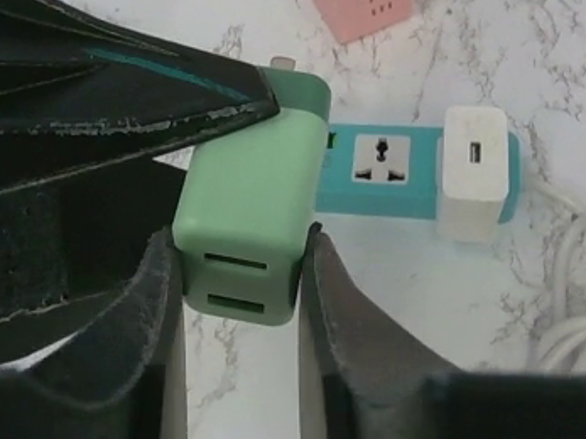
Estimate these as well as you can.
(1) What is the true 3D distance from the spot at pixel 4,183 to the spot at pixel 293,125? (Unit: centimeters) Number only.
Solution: 5.8
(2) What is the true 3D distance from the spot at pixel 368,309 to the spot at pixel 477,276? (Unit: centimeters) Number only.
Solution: 31.4
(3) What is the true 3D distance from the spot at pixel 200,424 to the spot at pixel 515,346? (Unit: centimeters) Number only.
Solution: 18.3
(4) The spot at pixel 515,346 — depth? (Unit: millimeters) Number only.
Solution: 381
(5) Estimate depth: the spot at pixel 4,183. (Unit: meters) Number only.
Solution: 0.122
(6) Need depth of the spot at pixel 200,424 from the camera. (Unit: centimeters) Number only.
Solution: 38.9
